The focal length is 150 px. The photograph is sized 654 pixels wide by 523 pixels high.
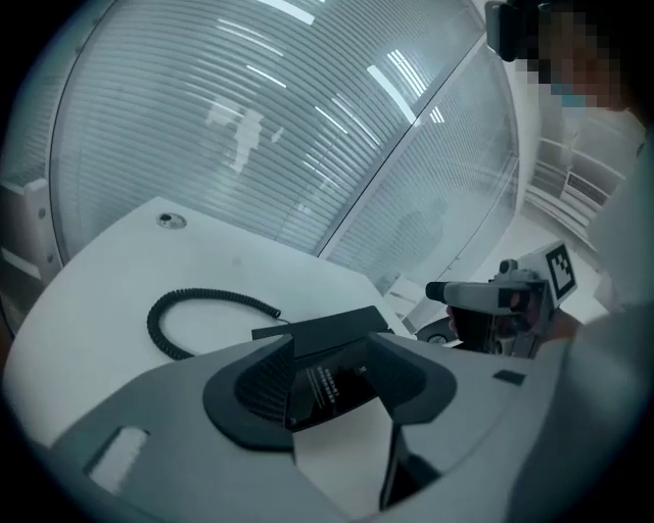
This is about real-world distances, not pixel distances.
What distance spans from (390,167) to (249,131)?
17.19 inches

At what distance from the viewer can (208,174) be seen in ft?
1.057

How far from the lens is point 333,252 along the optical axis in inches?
24.67

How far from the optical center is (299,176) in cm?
41.9

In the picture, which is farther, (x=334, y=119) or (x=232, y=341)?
(x=334, y=119)

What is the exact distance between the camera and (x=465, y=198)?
0.699m

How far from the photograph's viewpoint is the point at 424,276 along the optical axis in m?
1.025

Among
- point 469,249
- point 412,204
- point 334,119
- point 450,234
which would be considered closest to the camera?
point 334,119

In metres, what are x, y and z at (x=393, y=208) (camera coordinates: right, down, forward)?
(0.273, -0.215, 0.592)

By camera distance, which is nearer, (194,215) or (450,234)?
(194,215)

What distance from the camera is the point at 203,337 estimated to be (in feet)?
0.477

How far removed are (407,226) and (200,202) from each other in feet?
2.636

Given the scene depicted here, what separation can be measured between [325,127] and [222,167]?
305mm

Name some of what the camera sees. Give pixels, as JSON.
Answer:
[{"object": "black telephone", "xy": [329, 330]}]

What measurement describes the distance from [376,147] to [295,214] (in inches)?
13.79

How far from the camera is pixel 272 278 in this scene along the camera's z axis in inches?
12.67

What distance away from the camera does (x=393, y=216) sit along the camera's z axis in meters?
0.613

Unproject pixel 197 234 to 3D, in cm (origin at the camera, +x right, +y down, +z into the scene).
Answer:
(-27.7, -5.6, 26.9)
